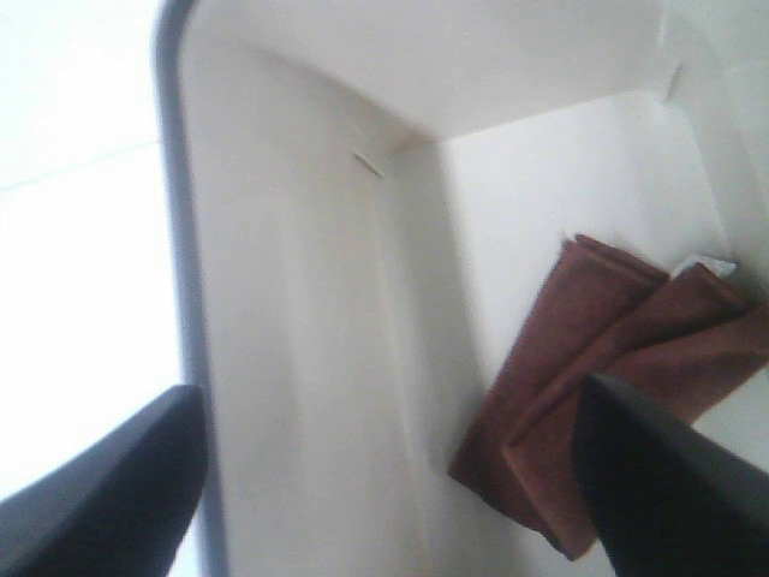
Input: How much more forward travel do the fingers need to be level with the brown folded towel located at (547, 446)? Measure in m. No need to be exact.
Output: 0.19 meters.
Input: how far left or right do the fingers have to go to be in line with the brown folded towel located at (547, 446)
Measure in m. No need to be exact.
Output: Right by 0.10 meters.
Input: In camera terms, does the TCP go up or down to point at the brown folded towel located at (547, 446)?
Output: Down.
